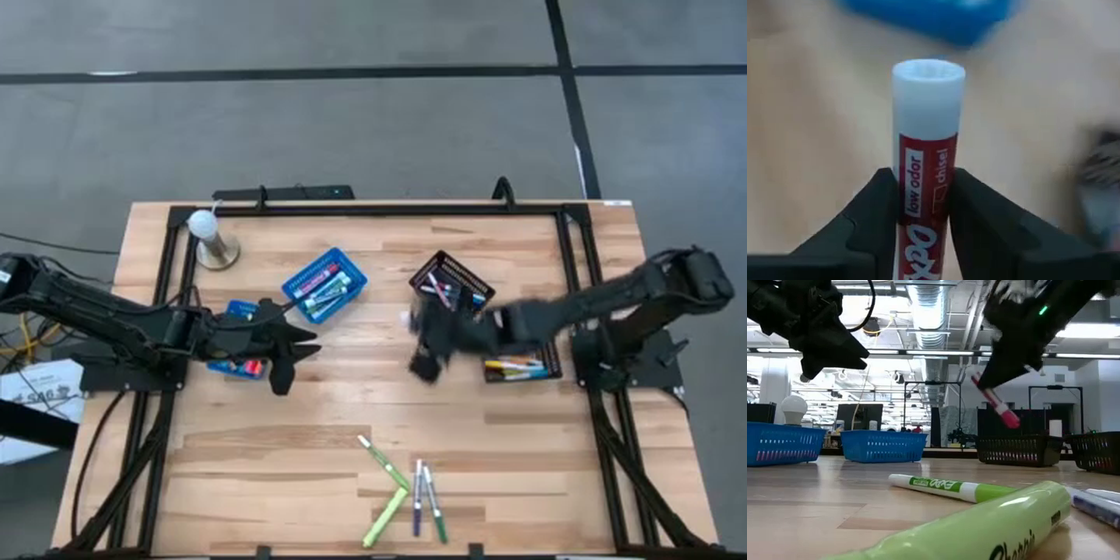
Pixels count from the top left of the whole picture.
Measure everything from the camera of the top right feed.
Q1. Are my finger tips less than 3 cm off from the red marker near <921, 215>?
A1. Yes.

